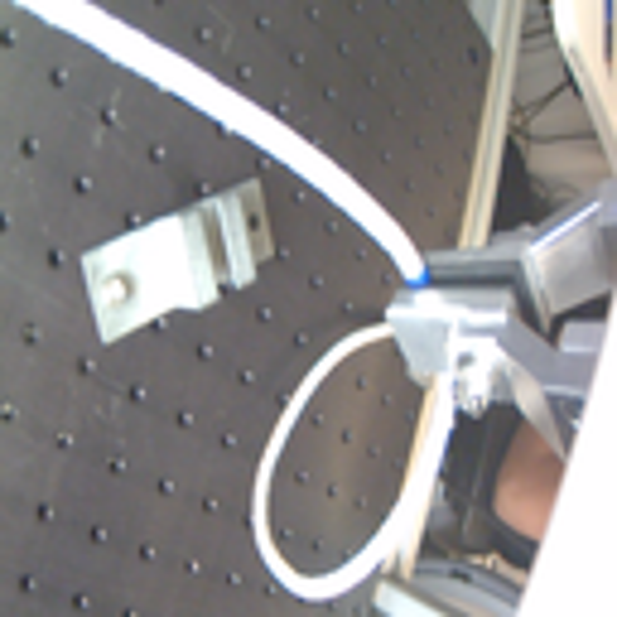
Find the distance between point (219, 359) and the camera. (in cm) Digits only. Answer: 23.2
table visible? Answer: Yes
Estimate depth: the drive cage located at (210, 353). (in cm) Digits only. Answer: Drive cage not found
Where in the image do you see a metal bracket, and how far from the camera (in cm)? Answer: (171, 262), 20.6 centimetres
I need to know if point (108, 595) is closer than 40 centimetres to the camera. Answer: Yes
